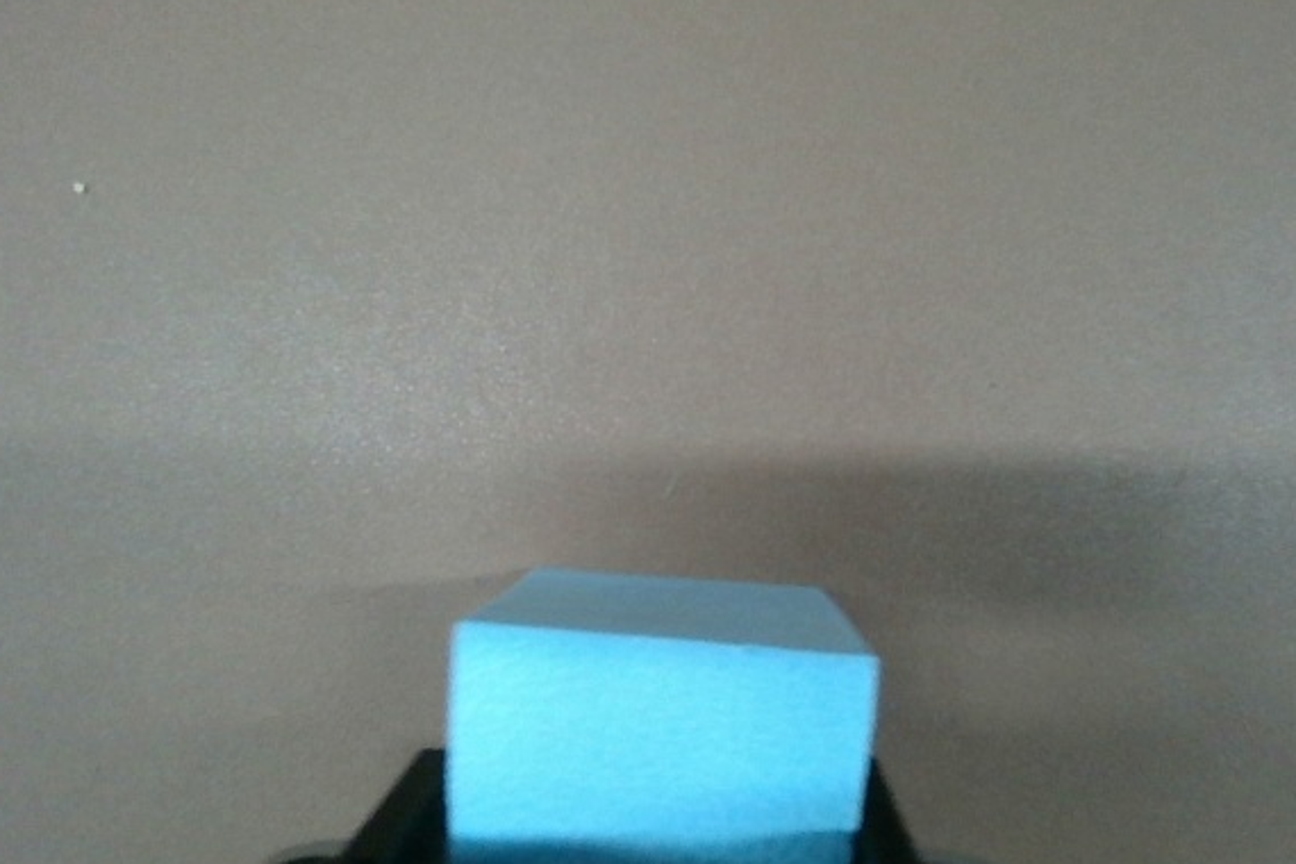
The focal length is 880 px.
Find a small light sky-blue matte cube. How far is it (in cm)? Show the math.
Pixel: (633, 710)
Opposite edges: (452, 704), (875, 714)
Span in pixels = √((875 - 452)² + (714 - 704)²) = 423 px
Real span ≈ 6.1 cm
Distance from the camera = focal length · real span / span in pixels = 880 · 6.1 / 423 = 12.7 cm
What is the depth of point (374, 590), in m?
0.182
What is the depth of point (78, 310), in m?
0.179
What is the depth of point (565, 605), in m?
0.145
